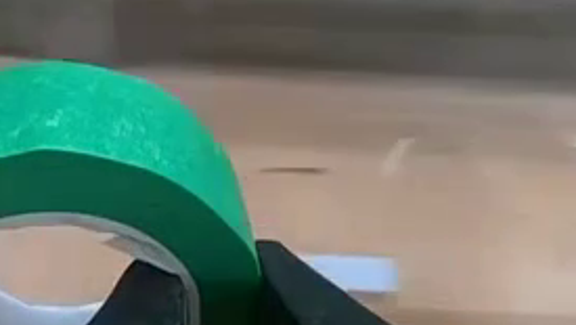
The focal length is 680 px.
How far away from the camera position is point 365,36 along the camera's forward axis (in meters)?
0.20

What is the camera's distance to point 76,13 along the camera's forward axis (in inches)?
7.69

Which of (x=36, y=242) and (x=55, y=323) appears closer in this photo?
(x=55, y=323)

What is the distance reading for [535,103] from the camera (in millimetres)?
207

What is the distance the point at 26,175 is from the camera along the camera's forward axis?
0.262ft

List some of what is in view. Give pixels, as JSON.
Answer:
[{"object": "green tape roll", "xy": [47, 235]}]

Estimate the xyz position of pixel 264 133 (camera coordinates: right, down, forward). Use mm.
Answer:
(-7, -9, 202)

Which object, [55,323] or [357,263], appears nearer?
[55,323]

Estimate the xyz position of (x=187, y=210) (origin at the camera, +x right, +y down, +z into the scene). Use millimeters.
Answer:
(-13, 6, 87)

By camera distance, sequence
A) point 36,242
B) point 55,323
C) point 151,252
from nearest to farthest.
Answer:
point 151,252 < point 55,323 < point 36,242

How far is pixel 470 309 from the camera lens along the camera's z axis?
0.651 feet

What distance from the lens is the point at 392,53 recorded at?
0.667ft

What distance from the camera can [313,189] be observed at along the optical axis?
0.658ft

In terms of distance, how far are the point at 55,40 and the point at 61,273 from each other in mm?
70

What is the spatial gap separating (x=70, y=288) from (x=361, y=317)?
13.4cm

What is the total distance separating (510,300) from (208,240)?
0.13 m

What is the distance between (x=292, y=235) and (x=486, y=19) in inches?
3.13

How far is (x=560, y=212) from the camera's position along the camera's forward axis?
0.666 ft
